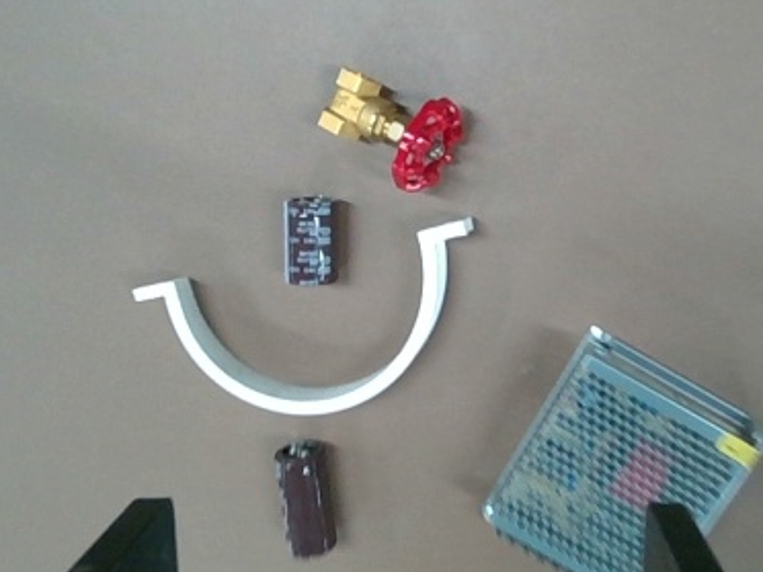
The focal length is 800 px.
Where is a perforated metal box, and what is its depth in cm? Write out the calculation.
Pixel: (624, 439)
Edges: (534, 420), (710, 526)
Span in pixels = √((710 − 534)² + (526 − 420)²) = 205 px
True span ≈ 10.4 cm
Depth = focal length × true span / span in pixels = 800 × 10.4 / 205 = 40.6 cm
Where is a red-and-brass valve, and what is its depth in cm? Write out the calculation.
Pixel: (359, 113)
Edges: (330, 103), (452, 156)
Span in pixels = √((452 − 330)² + (156 − 103)²) = 133 px
True span ≈ 7.1 cm
Depth = focal length × true span / span in pixels = 800 × 7.1 / 133 = 42.7 cm
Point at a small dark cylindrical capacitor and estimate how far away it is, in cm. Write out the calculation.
Pixel: (300, 462)
Edges: (298, 440), (314, 554)
Span in pixels = √((314 − 298)² + (554 − 440)²) = 115 px
True span ≈ 6.7 cm
Depth = focal length × true span / span in pixels = 800 × 6.7 / 115 = 46.6 cm
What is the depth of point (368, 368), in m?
0.466
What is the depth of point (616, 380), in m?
0.404
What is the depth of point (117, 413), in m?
0.497
